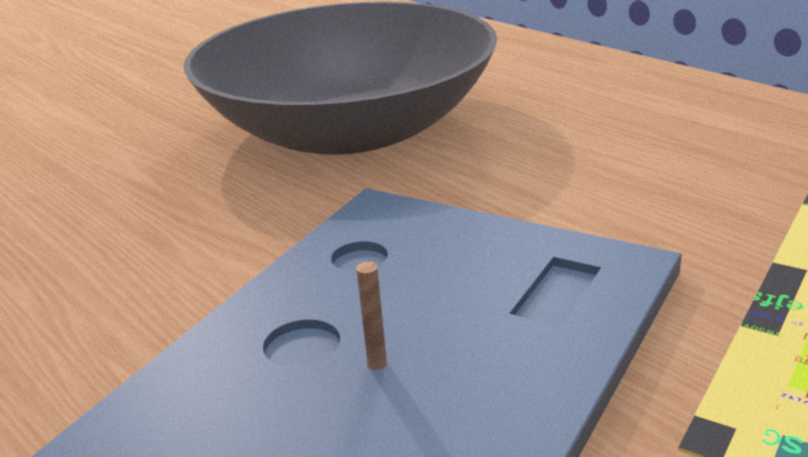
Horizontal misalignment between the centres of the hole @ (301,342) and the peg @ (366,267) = 27 millimeters
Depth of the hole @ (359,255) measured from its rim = 4 millimeters
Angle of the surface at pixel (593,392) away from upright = 90 degrees
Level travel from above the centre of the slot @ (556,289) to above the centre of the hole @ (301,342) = 84 millimeters
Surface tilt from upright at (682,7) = 0 degrees
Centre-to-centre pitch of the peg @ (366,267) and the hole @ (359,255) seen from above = 62 millimeters
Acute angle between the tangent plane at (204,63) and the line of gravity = 25 degrees
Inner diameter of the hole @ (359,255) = 20 millimeters
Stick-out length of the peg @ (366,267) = 34 millimeters
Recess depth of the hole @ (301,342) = 4 millimeters
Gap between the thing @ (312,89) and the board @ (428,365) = 27 millimeters
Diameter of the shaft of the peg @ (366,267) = 6 millimeters
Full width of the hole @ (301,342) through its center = 24 millimeters
